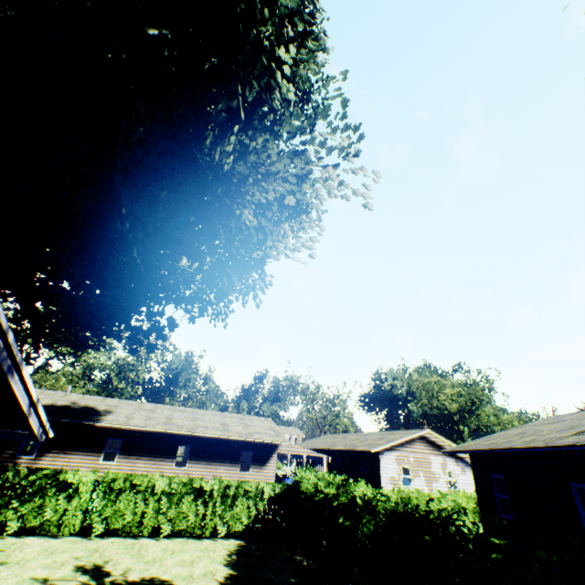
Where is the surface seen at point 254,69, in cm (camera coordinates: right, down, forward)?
(-79, -463, 608)

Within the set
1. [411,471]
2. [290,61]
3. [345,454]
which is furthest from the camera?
[345,454]

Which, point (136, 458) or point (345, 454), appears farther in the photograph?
point (345, 454)

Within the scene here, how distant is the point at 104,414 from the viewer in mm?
22438

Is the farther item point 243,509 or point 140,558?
point 243,509

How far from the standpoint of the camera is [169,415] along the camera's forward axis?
25297mm

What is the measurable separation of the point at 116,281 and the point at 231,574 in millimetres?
10397

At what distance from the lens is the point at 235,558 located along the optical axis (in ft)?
36.3

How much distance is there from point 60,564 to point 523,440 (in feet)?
54.2

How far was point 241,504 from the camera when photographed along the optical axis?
551 inches

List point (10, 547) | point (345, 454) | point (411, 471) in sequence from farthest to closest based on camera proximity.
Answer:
point (345, 454) → point (411, 471) → point (10, 547)

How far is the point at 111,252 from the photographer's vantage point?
947 centimetres

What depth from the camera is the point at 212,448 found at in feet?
77.4

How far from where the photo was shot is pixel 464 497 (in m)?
18.2

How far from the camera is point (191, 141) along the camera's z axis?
232 inches

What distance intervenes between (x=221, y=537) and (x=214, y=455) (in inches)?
414

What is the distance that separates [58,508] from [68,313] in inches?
324

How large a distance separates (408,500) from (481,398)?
83.1 metres

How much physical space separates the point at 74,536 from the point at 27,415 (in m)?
11.7

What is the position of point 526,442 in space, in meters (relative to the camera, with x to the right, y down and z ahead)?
(8.25, 5.29, 10.29)

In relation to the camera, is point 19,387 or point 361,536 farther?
point 361,536

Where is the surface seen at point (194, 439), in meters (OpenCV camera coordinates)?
(-7.87, 11.75, 23.42)

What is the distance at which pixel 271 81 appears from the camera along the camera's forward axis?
632 cm
